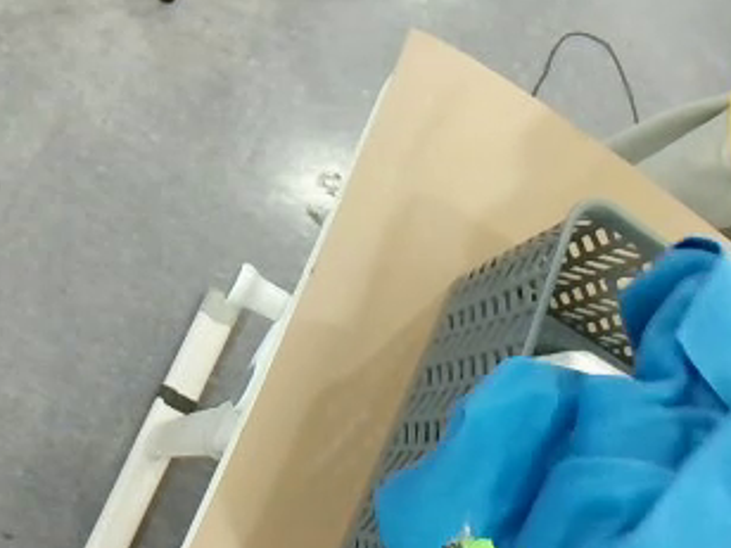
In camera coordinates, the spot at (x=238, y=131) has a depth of 144 cm.
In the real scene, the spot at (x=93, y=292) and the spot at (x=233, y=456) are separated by 91 cm, point to point.
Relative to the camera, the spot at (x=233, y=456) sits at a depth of 45 cm.
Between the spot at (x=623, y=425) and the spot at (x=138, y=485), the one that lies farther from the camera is the spot at (x=138, y=485).
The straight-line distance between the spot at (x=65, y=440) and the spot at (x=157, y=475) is 15 cm.
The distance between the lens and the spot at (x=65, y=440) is 122 cm.
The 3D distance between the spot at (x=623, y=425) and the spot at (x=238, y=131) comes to 120 cm.
